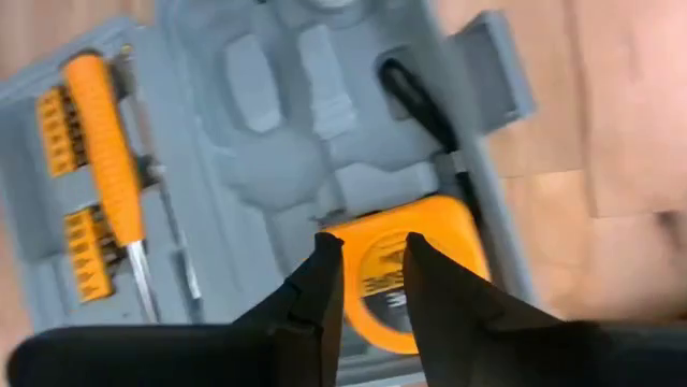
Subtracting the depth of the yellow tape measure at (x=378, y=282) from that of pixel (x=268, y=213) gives 1.7 inches.
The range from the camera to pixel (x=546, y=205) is 5.7 inches.
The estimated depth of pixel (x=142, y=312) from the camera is 7.1 inches.
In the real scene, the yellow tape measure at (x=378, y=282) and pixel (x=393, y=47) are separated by 3.9 inches, point to point.
